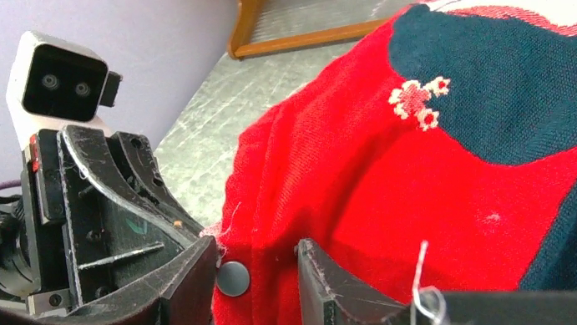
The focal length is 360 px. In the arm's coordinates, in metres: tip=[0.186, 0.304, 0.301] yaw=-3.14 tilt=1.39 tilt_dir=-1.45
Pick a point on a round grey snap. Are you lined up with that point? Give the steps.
Round grey snap: at (232, 275)
Spot straight below the gripper: (263, 247)
Offset right in the picture ≈ -0.015 m
Offset up in the picture ≈ -0.010 m
Picture right, in the arm's axes = (cos(yaw), sin(yaw)) = (cos(-3.14), sin(-3.14)) = (-1.000, -0.002)
Picture up, in the arm's axes = (-sin(yaw), cos(yaw)) = (0.002, -1.000)
Move = offset right * picture right + offset up * picture up = -0.015 * (-1.000, -0.002) + (-0.010) * (0.002, -1.000) = (0.015, 0.010) m
New position = tip + move = (0.186, 0.304) + (0.015, 0.010) = (0.201, 0.314) m
Distance to move = sqrt(0.015^2 + 0.010^2) = 0.018 m
Lined up (within 0.02 m)? 0.018 < 0.02, so yes
